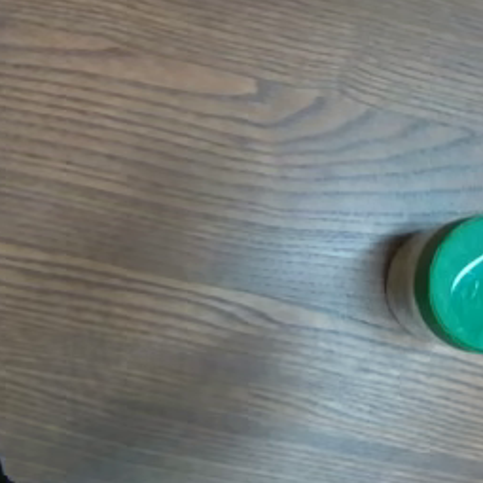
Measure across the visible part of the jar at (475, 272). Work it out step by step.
Real size ~ 6.1 cm
Edges: (475, 216), (475, 351)
Size in pixels = 351 - 216 = 135 px
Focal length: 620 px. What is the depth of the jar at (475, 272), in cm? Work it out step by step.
Distance = focal length * real size / size in pixels = 620 * 6.1 / 135 = 28.0 cm
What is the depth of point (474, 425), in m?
0.366
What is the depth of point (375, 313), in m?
0.361
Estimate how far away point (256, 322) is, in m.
0.354
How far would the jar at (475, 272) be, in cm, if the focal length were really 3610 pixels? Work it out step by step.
Distance = focal length * real size / size in pixels = 3610 * 6.1 / 135 = 163.1 cm
